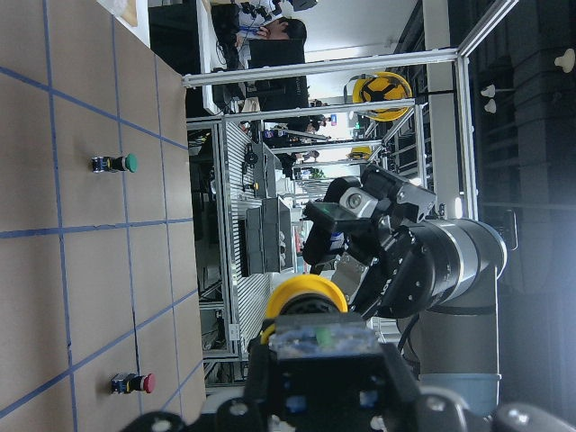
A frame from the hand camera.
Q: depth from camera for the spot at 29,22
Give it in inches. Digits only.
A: 26.1
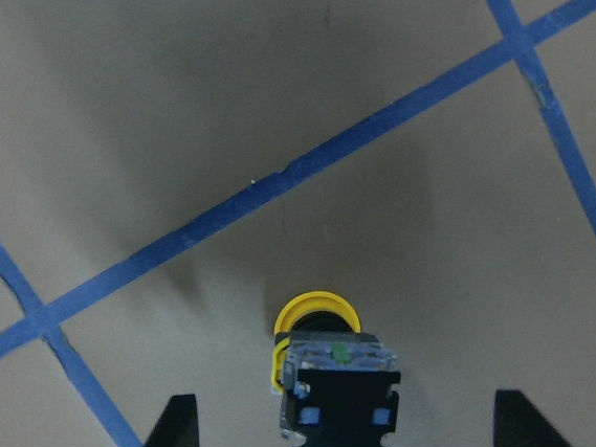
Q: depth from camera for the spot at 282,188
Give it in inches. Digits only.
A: 8.5
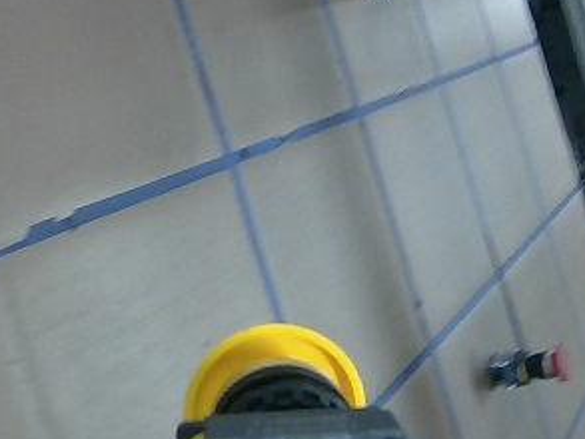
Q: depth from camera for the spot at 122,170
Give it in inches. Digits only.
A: 23.2
